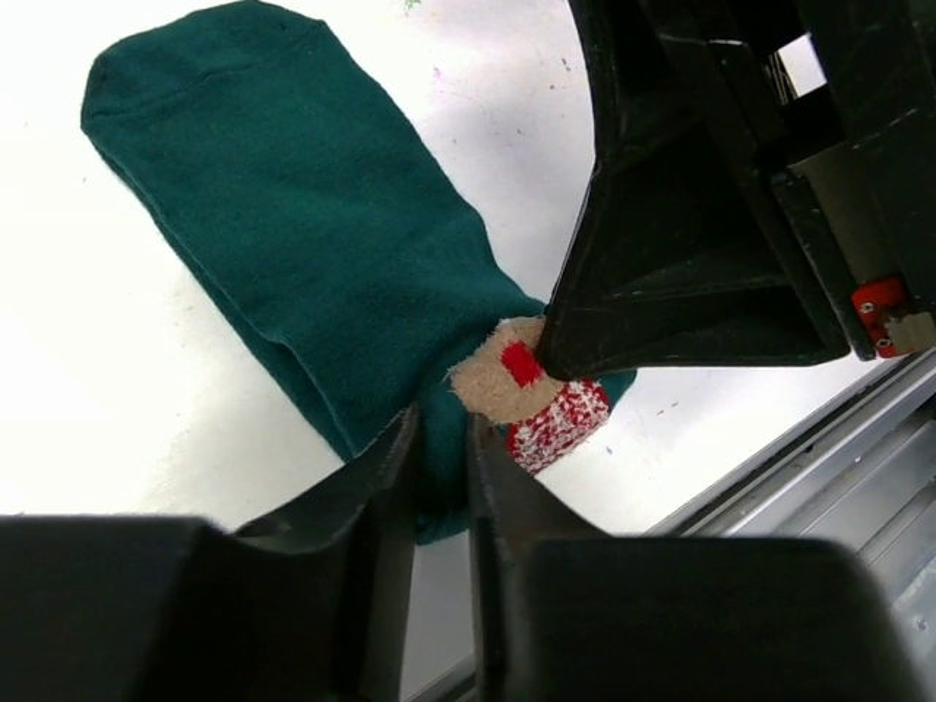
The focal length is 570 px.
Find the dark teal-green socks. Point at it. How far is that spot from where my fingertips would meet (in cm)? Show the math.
Where the fingertips would meet: pixel (443, 423), depth ≈ 14.9 cm
Dark teal-green socks: pixel (293, 249), depth ≈ 16.8 cm
Ahead = object depth - fingertip depth = 16.8 - 14.9 = 1.9 cm
Right of the fingertips ≈ -4.5 cm
Down from the fingertips ≈ -4.9 cm
Straight-line distance = √(ahead² + right² + down²) = √(1.9² + (-4.5)² + (-4.9)²) = 6.9 cm
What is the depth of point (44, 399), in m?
0.139
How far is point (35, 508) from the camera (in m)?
0.133
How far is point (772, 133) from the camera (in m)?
0.089
